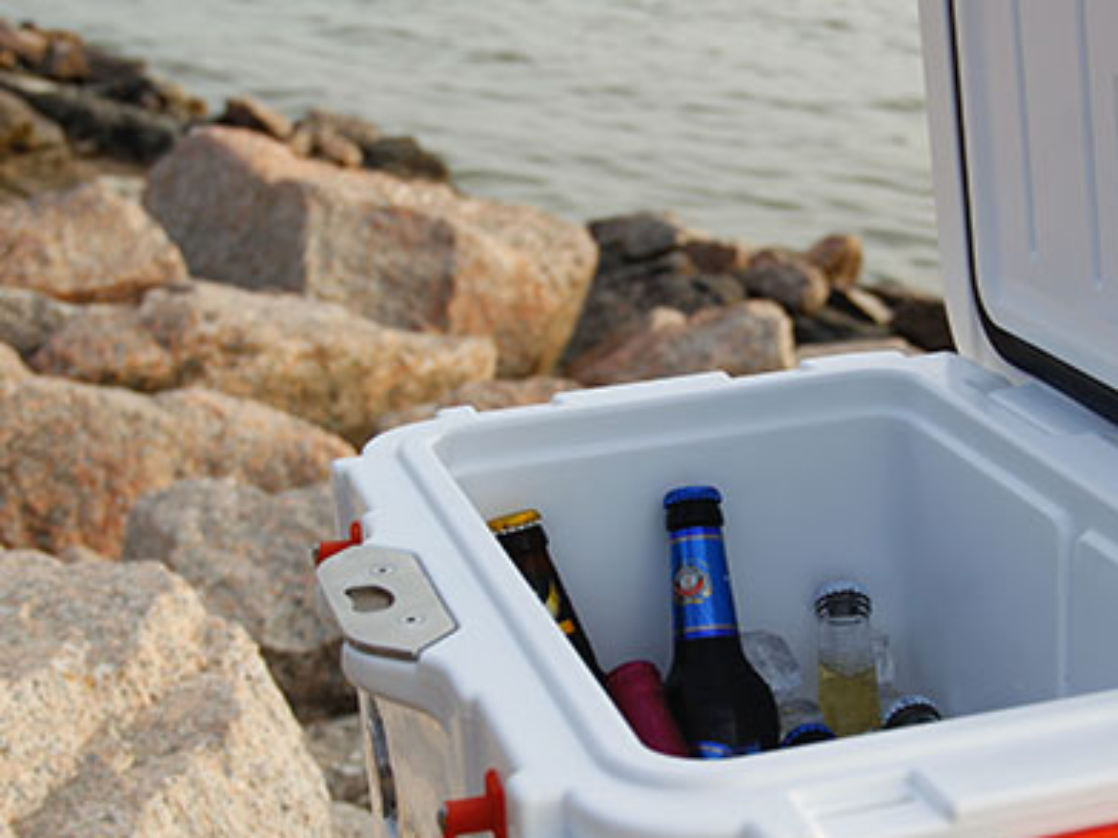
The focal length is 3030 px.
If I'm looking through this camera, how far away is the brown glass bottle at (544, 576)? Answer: 1.87 meters
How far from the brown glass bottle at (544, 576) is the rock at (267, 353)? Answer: 2.45 meters
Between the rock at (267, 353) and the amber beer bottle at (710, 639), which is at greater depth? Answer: The rock
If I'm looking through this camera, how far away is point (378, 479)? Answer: 1.80 meters
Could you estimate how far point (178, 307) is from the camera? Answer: 4.31 meters
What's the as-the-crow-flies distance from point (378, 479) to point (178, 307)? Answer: 2.59 meters
